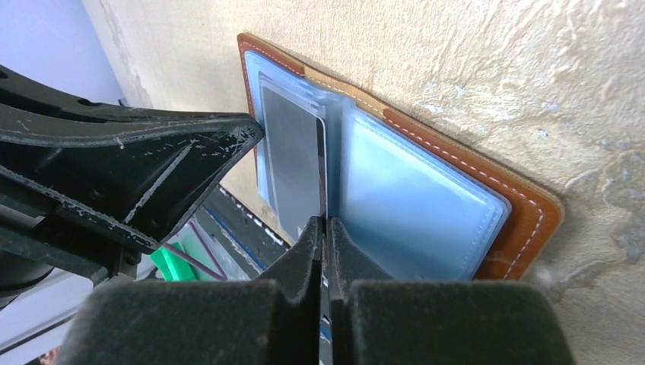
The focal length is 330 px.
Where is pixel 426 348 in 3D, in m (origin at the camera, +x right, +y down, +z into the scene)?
(0.009, 0.015, 0.030)

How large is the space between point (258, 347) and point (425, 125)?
0.086m

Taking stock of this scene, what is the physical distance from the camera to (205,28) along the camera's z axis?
0.655 feet

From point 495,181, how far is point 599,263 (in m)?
0.031

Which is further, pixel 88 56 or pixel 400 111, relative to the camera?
pixel 88 56

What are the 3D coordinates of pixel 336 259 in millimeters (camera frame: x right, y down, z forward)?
(2, 20, 93)

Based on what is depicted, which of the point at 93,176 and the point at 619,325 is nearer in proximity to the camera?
the point at 619,325

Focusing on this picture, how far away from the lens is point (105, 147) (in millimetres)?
140

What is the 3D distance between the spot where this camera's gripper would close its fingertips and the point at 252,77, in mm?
79

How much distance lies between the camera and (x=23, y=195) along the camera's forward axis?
0.128m

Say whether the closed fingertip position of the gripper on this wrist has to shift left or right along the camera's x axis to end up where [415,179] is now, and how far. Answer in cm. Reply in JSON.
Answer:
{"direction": "right", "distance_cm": 2.8}

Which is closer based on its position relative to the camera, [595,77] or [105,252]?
[595,77]

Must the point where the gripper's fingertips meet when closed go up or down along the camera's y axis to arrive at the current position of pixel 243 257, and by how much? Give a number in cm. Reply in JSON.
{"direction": "down", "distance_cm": 5.9}

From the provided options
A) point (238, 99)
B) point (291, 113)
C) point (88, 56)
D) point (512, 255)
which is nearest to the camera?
point (512, 255)

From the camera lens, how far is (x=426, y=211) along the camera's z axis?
10.3cm

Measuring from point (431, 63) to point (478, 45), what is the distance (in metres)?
0.014

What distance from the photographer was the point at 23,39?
54.4cm

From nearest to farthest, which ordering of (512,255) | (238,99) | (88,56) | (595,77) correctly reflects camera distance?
1. (595,77)
2. (512,255)
3. (238,99)
4. (88,56)

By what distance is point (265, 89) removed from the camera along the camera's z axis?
155 mm

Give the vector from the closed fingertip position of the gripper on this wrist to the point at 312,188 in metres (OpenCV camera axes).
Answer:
(-0.005, -0.015, -0.003)

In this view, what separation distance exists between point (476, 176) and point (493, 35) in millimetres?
35

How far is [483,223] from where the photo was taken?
0.290 feet

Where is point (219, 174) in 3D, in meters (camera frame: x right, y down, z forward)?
(-0.057, -0.007, 0.171)

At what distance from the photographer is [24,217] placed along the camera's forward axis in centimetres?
13.6

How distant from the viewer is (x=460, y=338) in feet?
0.100

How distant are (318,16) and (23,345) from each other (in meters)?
1.271

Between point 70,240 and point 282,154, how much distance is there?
0.103 m
